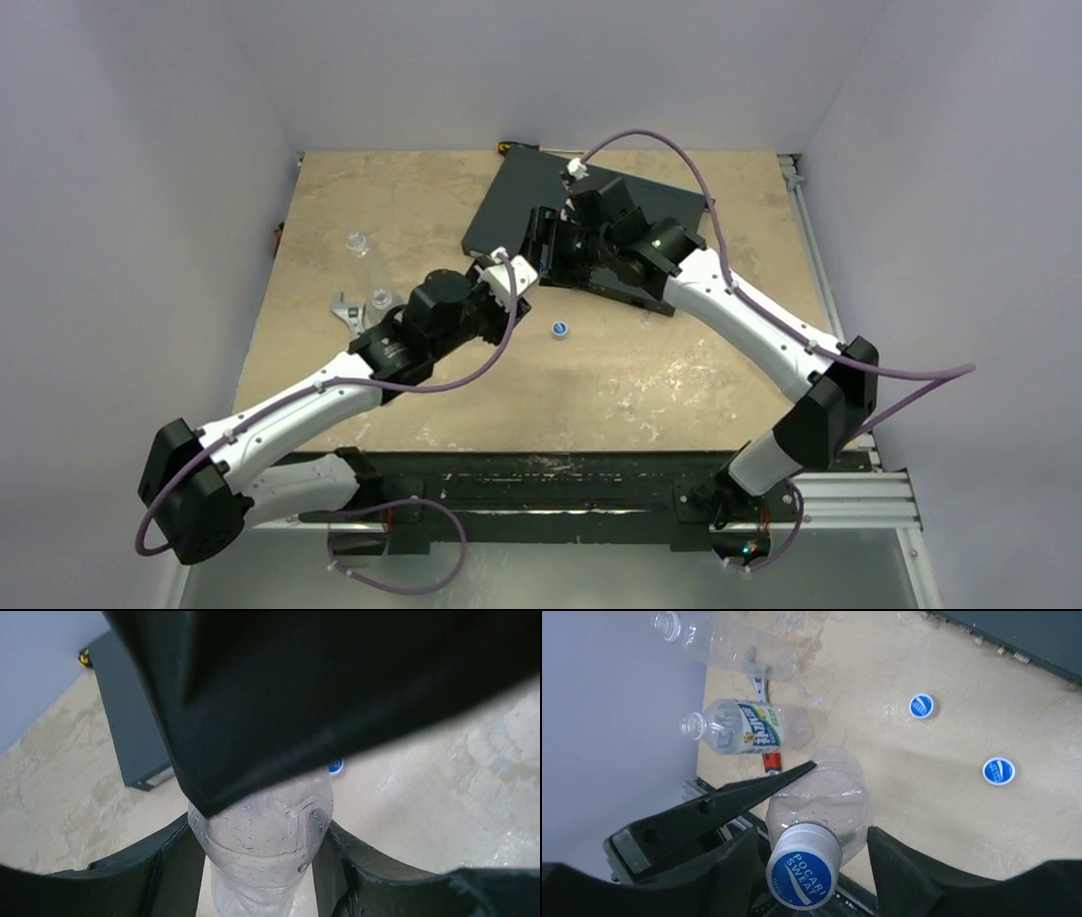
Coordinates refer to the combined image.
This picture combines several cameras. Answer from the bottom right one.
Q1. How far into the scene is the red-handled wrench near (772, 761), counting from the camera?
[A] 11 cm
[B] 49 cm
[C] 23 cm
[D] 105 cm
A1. [B] 49 cm

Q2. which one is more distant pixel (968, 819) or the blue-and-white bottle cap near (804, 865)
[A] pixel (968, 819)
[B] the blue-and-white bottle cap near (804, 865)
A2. [A] pixel (968, 819)

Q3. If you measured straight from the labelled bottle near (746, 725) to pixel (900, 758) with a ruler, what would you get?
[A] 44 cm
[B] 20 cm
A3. [B] 20 cm

